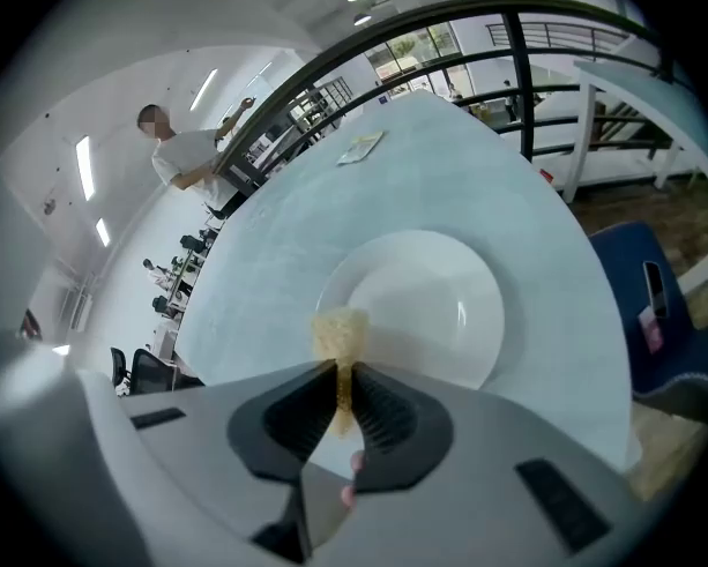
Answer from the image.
I'd like to know the distance between the surface at x=444, y=332 and the plate located at x=432, y=303.
Answer: 0.9 inches
Which lies at the greater depth: the plate located at x=432, y=303 or the surface at x=226, y=343?
A: the plate located at x=432, y=303 B: the surface at x=226, y=343
Answer: B: the surface at x=226, y=343
How far is the surface at x=253, y=276 from the surface at x=215, y=375?
A: 8.5 inches B: 16.3 inches C: 31.3 inches D: 60.2 inches
Answer: A: 8.5 inches
Give me the depth of the surface at x=239, y=216.
A: 26.0 inches B: 15.1 inches
Answer: A: 26.0 inches
